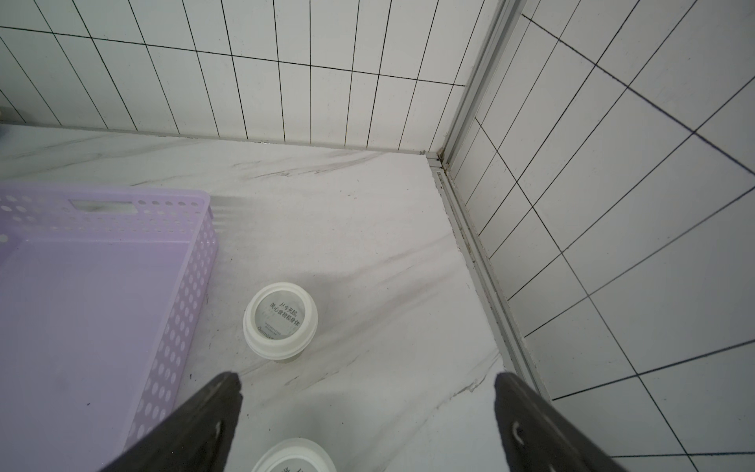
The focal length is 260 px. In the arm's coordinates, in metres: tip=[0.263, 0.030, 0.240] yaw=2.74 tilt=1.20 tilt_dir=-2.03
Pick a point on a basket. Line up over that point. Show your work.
Basket: pixel (108, 253)
Where the gripper would land: (333, 451)
Gap right in the picture ~ -0.314 m
Gap up in the picture ~ 0.187 m
Picture right, in the arm's axes = (cos(yaw), sin(yaw)) = (cos(2.74), sin(2.74)) = (-0.920, 0.391)
Picture up, in the arm's axes = (-sin(yaw), cos(yaw)) = (-0.391, -0.920)
Move = gap right * picture right + gap up * picture up = -0.314 * (-0.920, 0.391) + 0.187 * (-0.391, -0.920) = (0.216, -0.295) m
New position = tip + move = (0.263, 0.030) + (0.216, -0.295) = (0.479, -0.265) m
Distance to move = sqrt(0.216**2 + (-0.295)**2) = 0.366 m
Lined up before moving (within 0.02 m)? 0.366 >= 0.02, so no
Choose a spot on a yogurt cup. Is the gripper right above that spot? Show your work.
Yogurt cup: pixel (281, 310)
Where the gripper would land: (333, 451)
Gap right in the picture ~ -0.068 m
Gap up in the picture ~ 0.104 m
Picture right, in the arm's axes = (cos(yaw), sin(yaw)) = (cos(2.74), sin(2.74)) = (-0.920, 0.391)
Picture up, in the arm's axes = (-sin(yaw), cos(yaw)) = (-0.391, -0.920)
Move = gap right * picture right + gap up * picture up = -0.068 * (-0.920, 0.391) + 0.104 * (-0.391, -0.920) = (0.022, -0.122) m
New position = tip + move = (0.263, 0.030) + (0.022, -0.122) = (0.285, -0.092) m
Distance to move = sqrt(0.022**2 + (-0.122)**2) = 0.124 m
Lined up (within 0.02 m)? 0.124 >= 0.02, so no
